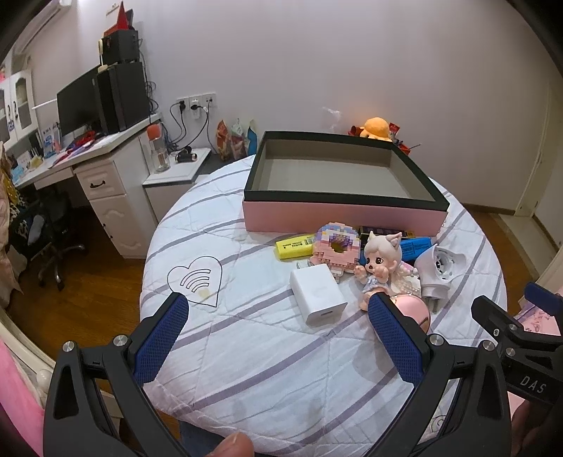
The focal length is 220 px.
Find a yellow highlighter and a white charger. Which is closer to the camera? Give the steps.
Yellow highlighter: pixel (293, 245), depth ≈ 24.6 cm
White charger: pixel (318, 293), depth ≈ 18.9 cm
Compare the depths: 18.9 < 24.6
Answer: white charger
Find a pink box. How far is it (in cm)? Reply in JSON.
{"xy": [338, 216], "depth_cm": 25.7}
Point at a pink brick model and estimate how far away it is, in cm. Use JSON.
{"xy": [338, 250], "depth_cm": 23.3}
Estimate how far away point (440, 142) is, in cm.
113.7
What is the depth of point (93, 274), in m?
1.06
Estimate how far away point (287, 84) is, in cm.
99.5
